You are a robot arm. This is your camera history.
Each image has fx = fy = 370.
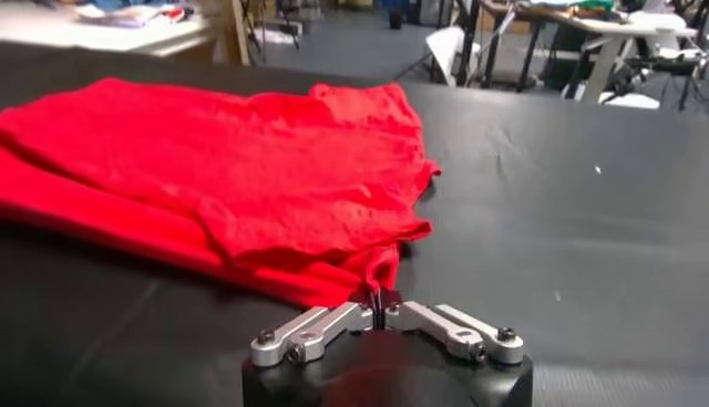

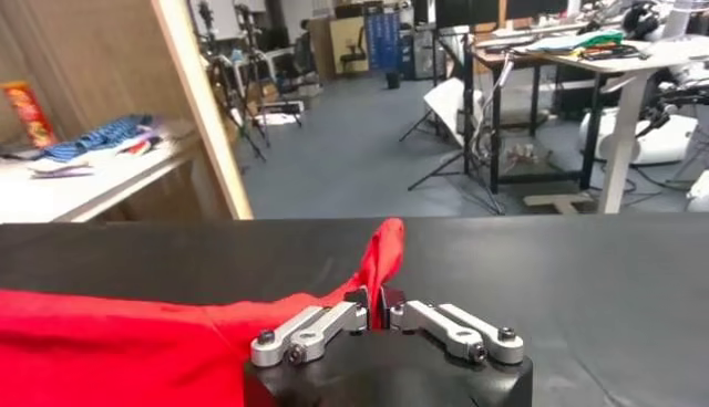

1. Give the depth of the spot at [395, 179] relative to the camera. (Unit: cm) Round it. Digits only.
253
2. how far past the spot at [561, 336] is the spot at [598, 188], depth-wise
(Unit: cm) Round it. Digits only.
170
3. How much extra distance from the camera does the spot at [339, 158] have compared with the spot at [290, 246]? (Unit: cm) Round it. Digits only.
266
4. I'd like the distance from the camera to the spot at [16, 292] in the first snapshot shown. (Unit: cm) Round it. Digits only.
24
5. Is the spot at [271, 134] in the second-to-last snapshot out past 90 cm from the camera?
No
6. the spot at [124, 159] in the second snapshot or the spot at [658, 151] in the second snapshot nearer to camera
spot at [124, 159] in the second snapshot
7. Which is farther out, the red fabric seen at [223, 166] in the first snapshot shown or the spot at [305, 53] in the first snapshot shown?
spot at [305, 53] in the first snapshot shown
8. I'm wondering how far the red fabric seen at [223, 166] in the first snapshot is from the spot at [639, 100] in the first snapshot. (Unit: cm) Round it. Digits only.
290
